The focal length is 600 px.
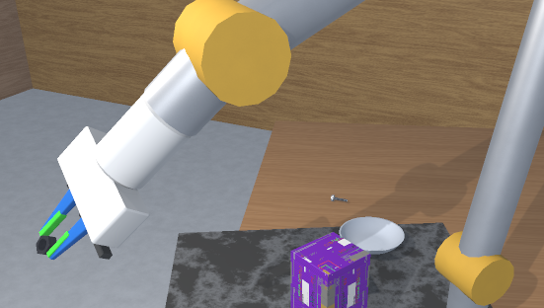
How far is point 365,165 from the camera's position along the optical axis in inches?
60.05

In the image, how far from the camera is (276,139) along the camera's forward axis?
1688mm

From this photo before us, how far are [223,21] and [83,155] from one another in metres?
0.179

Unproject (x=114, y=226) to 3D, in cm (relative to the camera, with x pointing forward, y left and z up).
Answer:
(47.0, 12.2, -5.6)

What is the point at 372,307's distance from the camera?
1.003 m

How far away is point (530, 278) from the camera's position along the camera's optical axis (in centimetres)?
106.9

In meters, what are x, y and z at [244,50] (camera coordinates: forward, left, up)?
(0.431, 0.019, 0.073)

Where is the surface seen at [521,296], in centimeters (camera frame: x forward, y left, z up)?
(102.2, -43.7, -24.9)

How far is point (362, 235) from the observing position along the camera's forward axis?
1.208 m

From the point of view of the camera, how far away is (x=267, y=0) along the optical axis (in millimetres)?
453

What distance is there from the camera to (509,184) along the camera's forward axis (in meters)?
0.701

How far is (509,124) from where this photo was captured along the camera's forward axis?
2.247ft

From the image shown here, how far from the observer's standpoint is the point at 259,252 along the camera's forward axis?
116.6cm
